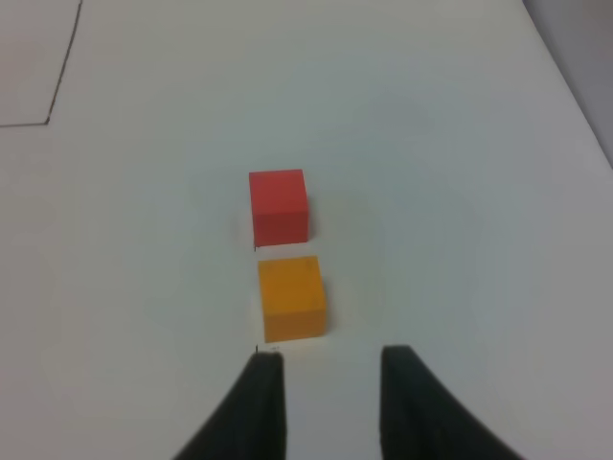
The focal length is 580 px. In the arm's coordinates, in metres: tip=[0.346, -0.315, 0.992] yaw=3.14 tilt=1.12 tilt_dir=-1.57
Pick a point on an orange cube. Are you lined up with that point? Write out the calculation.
Orange cube: at (292, 298)
Going straight down, the gripper lands: below the image
Error right in the image ≈ -0.007 m
Error up in the image ≈ 0.149 m
Image right, in the arm's axes = (cos(yaw), sin(yaw)) = (cos(3.14), sin(3.14)) = (-1.000, 0.002)
Image up, in the arm's axes = (-sin(yaw), cos(yaw)) = (-0.002, -1.000)
Move = error right × image right + error up × image up = -0.007 × (-1.000, 0.002) + 0.149 × (-0.002, -1.000) = (0.007, -0.149) m
Target = tip + move = (0.346, -0.315) + (0.007, -0.149) = (0.353, -0.464) m
Distance to move = √(0.007² + (-0.149)²) = 0.149 m
Lined up (within 0.02 m)? 0.149 ≥ 0.02, so no
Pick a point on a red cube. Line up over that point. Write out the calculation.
Red cube: at (279, 203)
Going straight down, the gripper lands: below the image
Error right in the image ≈ -0.015 m
Error up in the image ≈ 0.224 m
Image right, in the arm's axes = (cos(yaw), sin(yaw)) = (cos(3.14), sin(3.14)) = (-1.000, 0.002)
Image up, in the arm's axes = (-sin(yaw), cos(yaw)) = (-0.002, -1.000)
Move = error right × image right + error up × image up = -0.015 × (-1.000, 0.002) + 0.224 × (-0.002, -1.000) = (0.015, -0.224) m
Target = tip + move = (0.346, -0.315) + (0.015, -0.224) = (0.361, -0.539) m
Distance to move = √(0.015² + (-0.224)²) = 0.225 m
Lined up already (within 0.02 m)? 0.225 ≥ 0.02, so no
